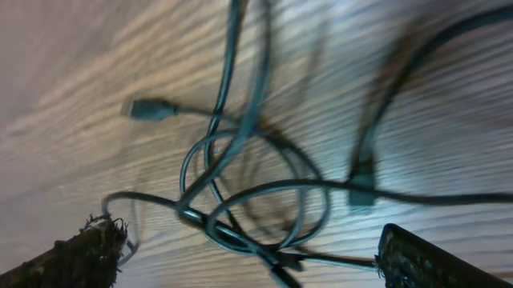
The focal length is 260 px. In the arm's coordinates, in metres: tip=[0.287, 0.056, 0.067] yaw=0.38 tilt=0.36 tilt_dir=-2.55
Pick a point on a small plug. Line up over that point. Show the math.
Small plug: pixel (145, 109)
Where the gripper would land: (299, 143)
Gap right in the picture: about -0.115 m
Gap up in the picture: about 0.005 m
Picture right, in the arm's axes = (cos(yaw), sin(yaw)) = (cos(0.38), sin(0.38)) = (0.929, 0.371)
Picture up, in the arm's axes = (-sin(yaw), cos(yaw)) = (-0.371, 0.929)
Move = gap right * picture right + gap up * picture up = -0.115 * (0.929, 0.371) + 0.005 * (-0.371, 0.929) = (-0.109, -0.038) m
New position = tip + move = (0.287, 0.056) + (-0.109, -0.038) = (0.178, 0.018) m
Distance to move = sqrt((-0.109)^2 + (-0.038)^2) = 0.115 m
Already lined up (within 0.02 m)? 0.115 >= 0.02, so no
